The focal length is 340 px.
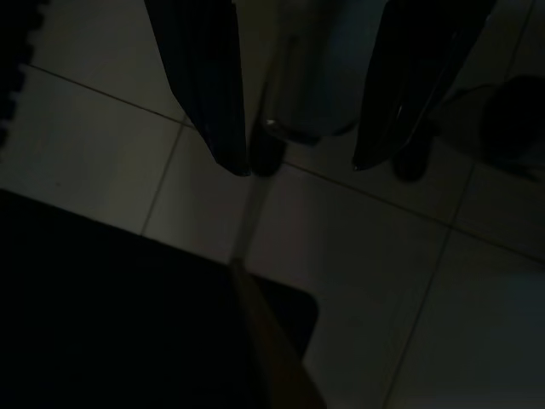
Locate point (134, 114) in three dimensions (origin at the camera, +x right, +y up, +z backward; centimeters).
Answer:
(-25.8, 17.9, -62.9)

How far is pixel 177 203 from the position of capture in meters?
0.65

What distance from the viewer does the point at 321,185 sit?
662mm

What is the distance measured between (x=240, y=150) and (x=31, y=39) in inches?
28.62

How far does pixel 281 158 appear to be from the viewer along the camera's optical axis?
65.2cm

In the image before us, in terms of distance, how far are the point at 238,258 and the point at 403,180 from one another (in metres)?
0.36

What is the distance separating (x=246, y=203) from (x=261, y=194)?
0.03 m

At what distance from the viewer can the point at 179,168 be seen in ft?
2.11

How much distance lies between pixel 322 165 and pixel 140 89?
1.220ft

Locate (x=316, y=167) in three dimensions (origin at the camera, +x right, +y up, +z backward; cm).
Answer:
(8.5, 8.3, -65.8)

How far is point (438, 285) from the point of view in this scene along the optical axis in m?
0.71

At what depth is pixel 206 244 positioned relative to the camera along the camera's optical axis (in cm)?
65.8

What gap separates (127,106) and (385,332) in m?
0.69

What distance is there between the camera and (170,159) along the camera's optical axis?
0.64 metres

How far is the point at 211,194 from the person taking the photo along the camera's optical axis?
65.2 cm

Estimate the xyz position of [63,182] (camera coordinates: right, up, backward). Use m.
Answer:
(-0.395, 0.052, -0.631)

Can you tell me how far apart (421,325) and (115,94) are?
772 millimetres

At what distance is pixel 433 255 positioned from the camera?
0.70 m
